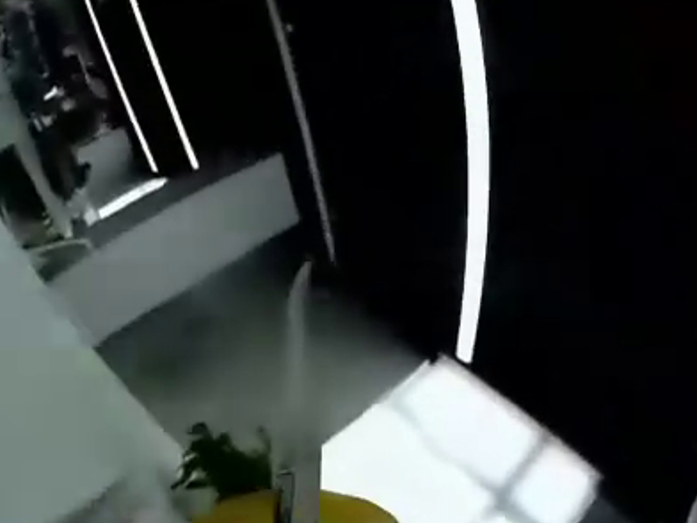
Tell me the distance from the viewpoint to the spot at (109,347). A rough figure will do.
Answer: 3.2 metres
Is the gap between the camera and the spot at (112,61) smaller than 1.8 metres? True or false?
Answer: false
Of the two, the spot at (360,477) and the spot at (228,363), which one is farther back?
Answer: the spot at (228,363)
Camera distance of the spot at (466,260)? A rough figure will do.
Answer: 2.2 metres
Tell me how far it is between the spot at (112,61) and the spot at (120,301). A rough figure will do.
Answer: 3.2 metres
7 metres: is the spot at (153,193) farther than that from the camera? True or false?
Answer: false
